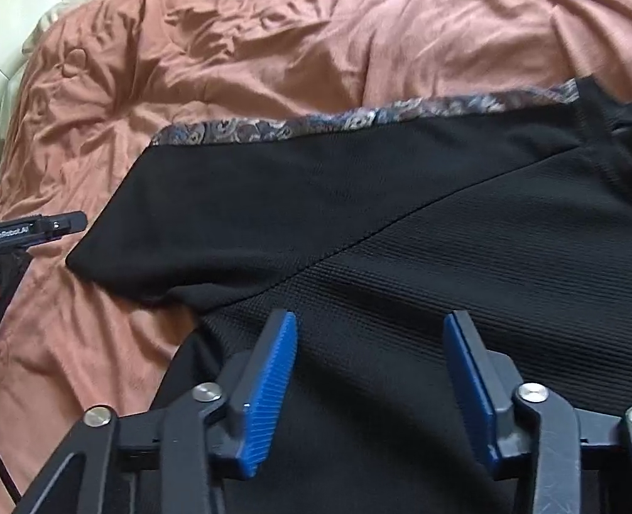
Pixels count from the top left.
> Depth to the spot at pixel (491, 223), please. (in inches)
7.1 in.
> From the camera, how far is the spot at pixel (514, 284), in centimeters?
15.8 cm.
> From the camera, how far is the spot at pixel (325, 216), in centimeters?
23.7 cm.
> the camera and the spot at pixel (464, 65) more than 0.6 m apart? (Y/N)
N.
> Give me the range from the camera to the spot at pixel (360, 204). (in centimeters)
22.9 cm.
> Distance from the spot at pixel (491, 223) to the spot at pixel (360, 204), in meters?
0.078 m.
